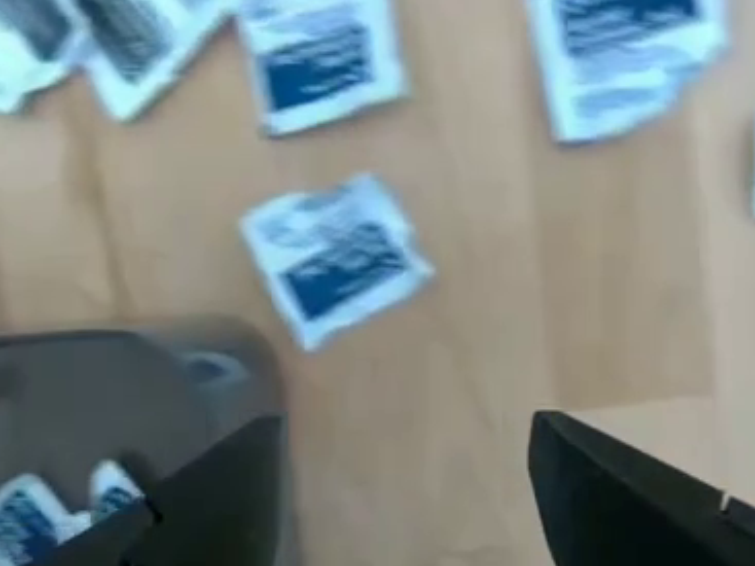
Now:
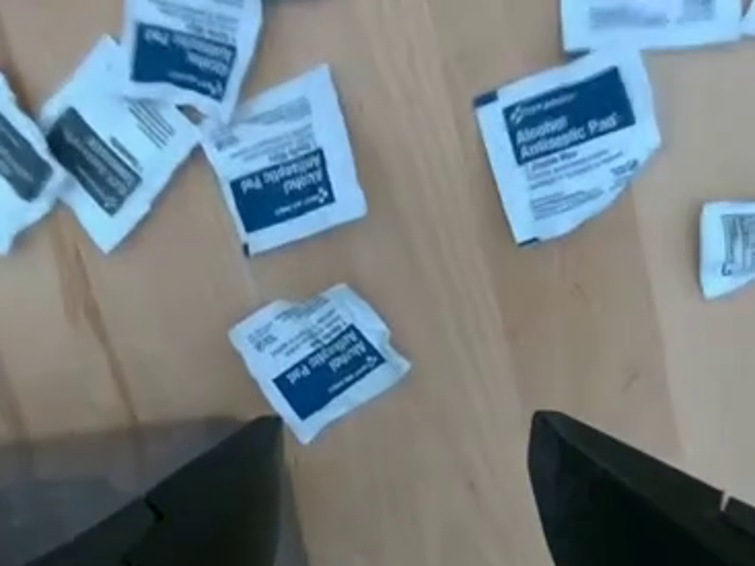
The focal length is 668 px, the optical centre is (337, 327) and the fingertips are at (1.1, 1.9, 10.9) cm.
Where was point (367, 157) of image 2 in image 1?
[408, 39]
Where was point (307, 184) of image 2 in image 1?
[342, 62]
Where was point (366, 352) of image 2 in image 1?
[385, 253]
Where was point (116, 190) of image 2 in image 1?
[138, 56]
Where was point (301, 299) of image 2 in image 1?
[322, 189]
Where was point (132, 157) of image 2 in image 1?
[159, 21]
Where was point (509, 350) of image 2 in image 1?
[540, 262]
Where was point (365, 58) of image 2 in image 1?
out of view
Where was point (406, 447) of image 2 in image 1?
[417, 364]
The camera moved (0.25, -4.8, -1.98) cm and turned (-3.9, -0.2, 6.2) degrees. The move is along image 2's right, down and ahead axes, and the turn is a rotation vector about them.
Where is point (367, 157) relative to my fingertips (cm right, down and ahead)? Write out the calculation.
Same point in image 1: (408, 39)
Lens distortion: small
Without the rotation = (408, 39) rotated by (3.9, 0.2, -6.2) degrees = (378, -23)
Parallax in y = -23 - 157 = -180 px
Pixels from centre = -23 - 327 = -350 px
Depth = (focal length * move down - pixels from centre * move ahead) / parallax = (668 * (-4.8) - (-350) * (-1.98)) / (-180) = (-3206.4 - 693) / (-180) = -3899.4 / (-180) = 21.7 cm
Right of the camera = (x - centre x) * depth / focal length = (367 - 337) * 21.7 / 668 = 1.0 cm
Down from the camera = (y - centre y) * depth / focal length = (157 - 327) * 21.7 / 668 = -5.5 cm
From the fingertips = (right, down, depth) - fingertips = (1.0, -5.5, 21.7) - (1.1, 1.9, 10.9) = (-0.1, -7.4, 10.8) cm
Is that point where the fingertips would close? no
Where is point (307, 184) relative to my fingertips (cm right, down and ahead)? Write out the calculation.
Same point in image 1: (342, 62)
Lens distortion: small
Without the rotation = (342, 62) rotated by (3.9, 0.2, -6.2) degrees = (312, 9)
Parallax in y = 9 - 184 = -175 px
Pixels from centre = 9 - 327 = -318 px
Depth = (focal length * move down - pixels from centre * move ahead) / parallax = (668 * (-4.8) - (-318) * (-1.98)) / (-175) = (-3206.4 - 629.64) / (-175) = -3836.04 / (-175) = 21.9 cm
Right of the camera = (x - centre x) * depth / focal length = (307 - 337) * 21.9 / 668 = -1.0 cm
Down from the camera = (y - centre y) * depth / focal length = (184 - 327) * 21.9 / 668 = -4.7 cm
From the fingertips = (right, down, depth) - fingertips = (-1.0, -4.7, 21.9) - (1.1, 1.9, 10.9) = (-2.1, -6.6, 11.0) cm
Is that point where the fingertips would close? no
